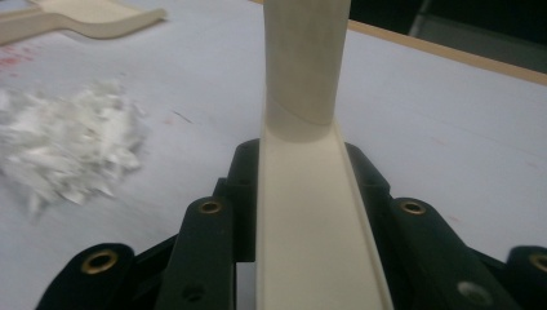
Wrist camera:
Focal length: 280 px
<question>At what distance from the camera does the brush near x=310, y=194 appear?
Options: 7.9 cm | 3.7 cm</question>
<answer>7.9 cm</answer>
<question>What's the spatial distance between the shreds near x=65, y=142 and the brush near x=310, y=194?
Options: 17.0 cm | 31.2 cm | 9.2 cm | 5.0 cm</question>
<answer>17.0 cm</answer>
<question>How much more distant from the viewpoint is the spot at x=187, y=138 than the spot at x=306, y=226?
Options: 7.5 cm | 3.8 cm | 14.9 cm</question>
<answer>14.9 cm</answer>
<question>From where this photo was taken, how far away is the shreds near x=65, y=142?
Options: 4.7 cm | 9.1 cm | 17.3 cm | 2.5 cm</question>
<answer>17.3 cm</answer>
